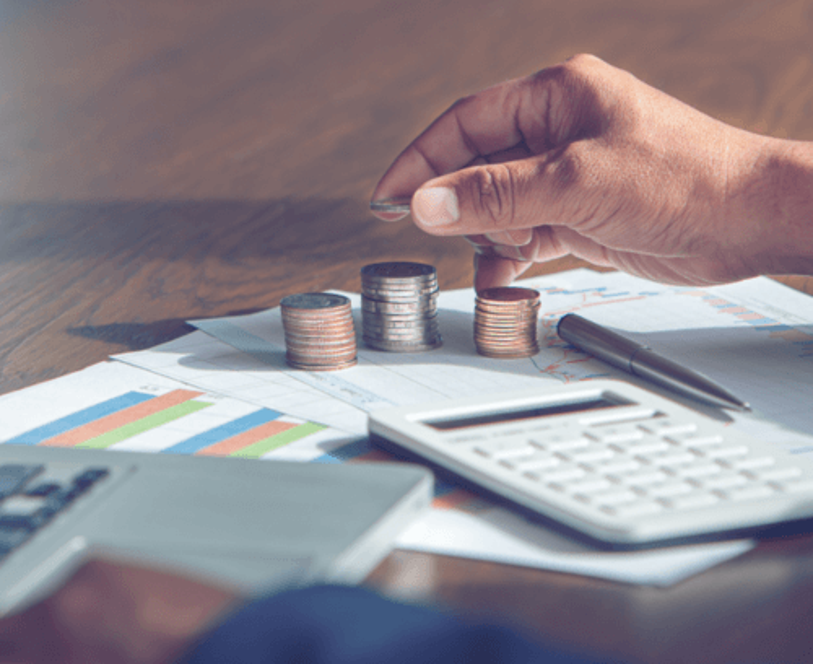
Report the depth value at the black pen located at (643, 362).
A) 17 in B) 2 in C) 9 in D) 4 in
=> A
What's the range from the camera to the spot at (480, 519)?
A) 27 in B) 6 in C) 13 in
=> C
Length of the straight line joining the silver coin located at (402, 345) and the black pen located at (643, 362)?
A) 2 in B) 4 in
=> B
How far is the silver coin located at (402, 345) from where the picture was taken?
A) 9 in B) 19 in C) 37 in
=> B
